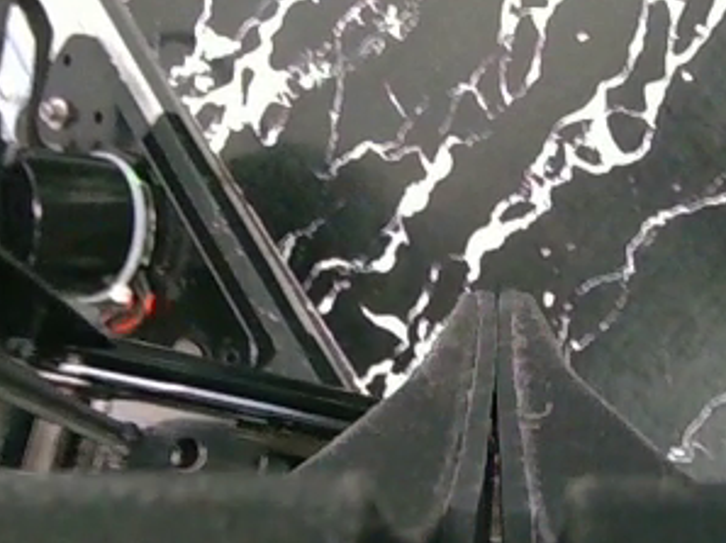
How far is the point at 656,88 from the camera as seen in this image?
283 mm

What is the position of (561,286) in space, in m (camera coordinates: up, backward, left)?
(-0.005, -0.306, -0.064)

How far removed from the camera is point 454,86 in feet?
1.093

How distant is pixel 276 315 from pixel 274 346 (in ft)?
0.041

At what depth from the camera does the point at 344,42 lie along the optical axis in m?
0.367

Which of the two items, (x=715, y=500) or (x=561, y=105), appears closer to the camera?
(x=715, y=500)

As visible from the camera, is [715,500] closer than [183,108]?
Yes

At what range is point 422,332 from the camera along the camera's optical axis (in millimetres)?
343

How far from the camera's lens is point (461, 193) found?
331 mm

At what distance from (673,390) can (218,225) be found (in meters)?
0.207

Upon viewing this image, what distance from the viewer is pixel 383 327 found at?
13.92 inches

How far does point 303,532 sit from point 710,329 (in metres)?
0.260

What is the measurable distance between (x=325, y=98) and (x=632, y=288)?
0.148 m

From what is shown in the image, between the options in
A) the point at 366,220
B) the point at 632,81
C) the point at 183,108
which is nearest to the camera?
the point at 632,81

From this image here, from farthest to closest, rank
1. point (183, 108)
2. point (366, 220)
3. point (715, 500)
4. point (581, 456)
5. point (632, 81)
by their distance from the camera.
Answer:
point (183, 108) > point (366, 220) > point (632, 81) > point (581, 456) > point (715, 500)

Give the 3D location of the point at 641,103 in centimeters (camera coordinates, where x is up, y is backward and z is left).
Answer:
(5.2, -28.6, -8.7)

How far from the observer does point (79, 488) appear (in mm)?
36

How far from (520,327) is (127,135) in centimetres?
34.9

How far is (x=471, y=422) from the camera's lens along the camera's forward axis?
0.095 m

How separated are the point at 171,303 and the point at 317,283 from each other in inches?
3.24

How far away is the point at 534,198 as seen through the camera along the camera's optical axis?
0.312 metres

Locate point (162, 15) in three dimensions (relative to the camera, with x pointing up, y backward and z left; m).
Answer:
(0.116, -0.439, 0.089)

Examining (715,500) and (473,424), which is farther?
(473,424)
